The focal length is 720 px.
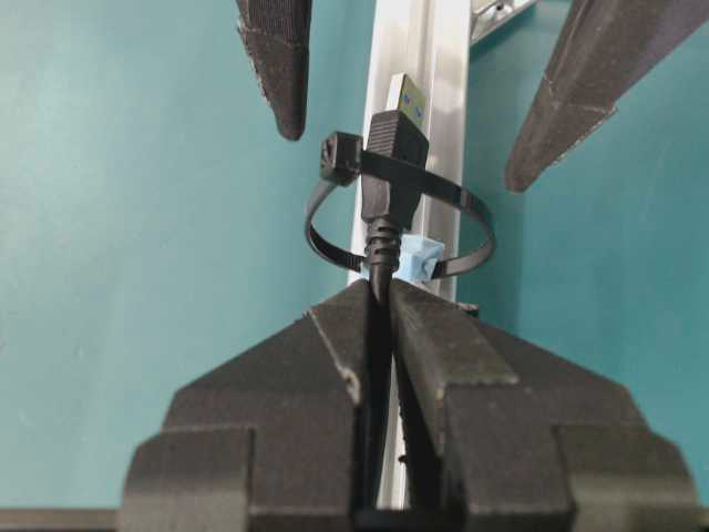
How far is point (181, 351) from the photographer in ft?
0.689

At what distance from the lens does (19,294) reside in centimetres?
21.5

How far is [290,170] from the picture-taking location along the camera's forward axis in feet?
0.749

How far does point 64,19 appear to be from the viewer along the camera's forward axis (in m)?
0.244

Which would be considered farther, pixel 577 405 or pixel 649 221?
pixel 649 221

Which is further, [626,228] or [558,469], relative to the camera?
[626,228]

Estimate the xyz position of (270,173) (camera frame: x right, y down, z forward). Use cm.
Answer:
(-2.5, -3.3, 22.8)

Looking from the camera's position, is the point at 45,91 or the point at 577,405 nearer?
the point at 577,405

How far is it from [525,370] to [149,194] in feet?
0.541

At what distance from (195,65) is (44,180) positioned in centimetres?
6.1

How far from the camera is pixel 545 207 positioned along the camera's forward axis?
22.7cm

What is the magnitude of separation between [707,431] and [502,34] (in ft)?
0.467

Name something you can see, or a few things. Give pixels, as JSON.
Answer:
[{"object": "wire", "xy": [379, 258]}]

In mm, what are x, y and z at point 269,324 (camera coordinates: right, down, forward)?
(-24, 14, 213)

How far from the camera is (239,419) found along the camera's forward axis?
77 millimetres

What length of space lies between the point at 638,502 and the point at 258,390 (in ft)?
0.134

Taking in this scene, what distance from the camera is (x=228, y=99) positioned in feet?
0.774

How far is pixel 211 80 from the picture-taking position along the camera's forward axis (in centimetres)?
23.8
